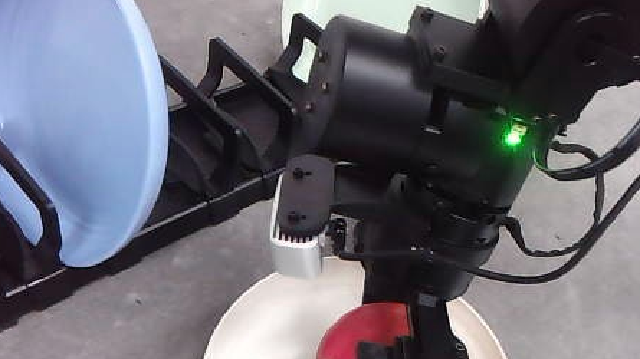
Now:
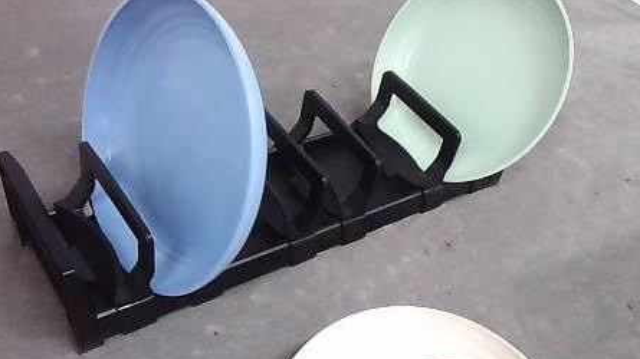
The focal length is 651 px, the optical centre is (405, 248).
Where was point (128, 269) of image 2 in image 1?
[34, 242]
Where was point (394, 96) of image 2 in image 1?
[306, 41]
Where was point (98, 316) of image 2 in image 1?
[7, 295]
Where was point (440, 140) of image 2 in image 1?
hidden
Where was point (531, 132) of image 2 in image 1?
hidden
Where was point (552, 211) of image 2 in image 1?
hidden
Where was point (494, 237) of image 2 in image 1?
hidden
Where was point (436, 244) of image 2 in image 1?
hidden
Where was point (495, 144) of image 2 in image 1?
hidden
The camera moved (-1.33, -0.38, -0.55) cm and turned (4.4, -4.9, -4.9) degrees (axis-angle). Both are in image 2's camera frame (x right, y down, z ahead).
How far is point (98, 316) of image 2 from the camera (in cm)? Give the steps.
Same point in image 1: (7, 295)
Lens distortion: small
Corrected for the turn = (7, 295) rotated by (-4.4, 4.9, 4.9) degrees = (73, 312)
Parallax in x = 73 − 98 = -25 px
Pixels from centre = 73 − 405 = -332 px
Depth = (focal length × move right − pixels from centre × move ahead) / parallax = (651 × (-1.33) − (-332) × (-0.55)) / (-25) = (-865.83 − 182.6) / (-25) = -1048.43 / (-25) = 41.9 cm
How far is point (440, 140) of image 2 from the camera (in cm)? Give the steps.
Same point in image 1: hidden, so can't triangulate
Depth ≈ 59.9 cm
